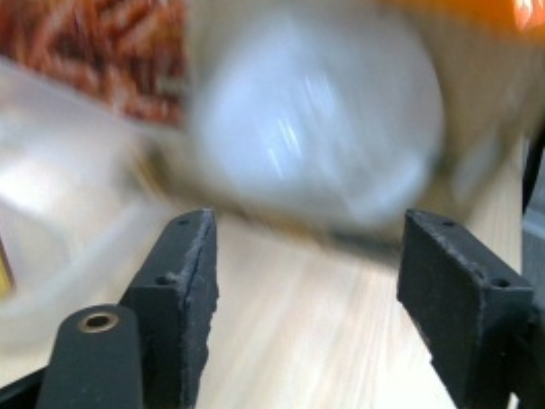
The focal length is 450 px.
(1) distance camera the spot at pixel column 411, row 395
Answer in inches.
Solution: 9 in.
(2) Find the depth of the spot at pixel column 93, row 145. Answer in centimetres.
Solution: 27 cm.
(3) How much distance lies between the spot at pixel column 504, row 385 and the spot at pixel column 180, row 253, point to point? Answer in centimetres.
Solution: 6 cm.
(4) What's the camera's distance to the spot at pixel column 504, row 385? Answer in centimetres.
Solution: 7 cm.
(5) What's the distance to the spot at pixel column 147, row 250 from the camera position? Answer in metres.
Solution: 0.26 m.
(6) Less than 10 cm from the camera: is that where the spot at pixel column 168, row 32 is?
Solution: No.
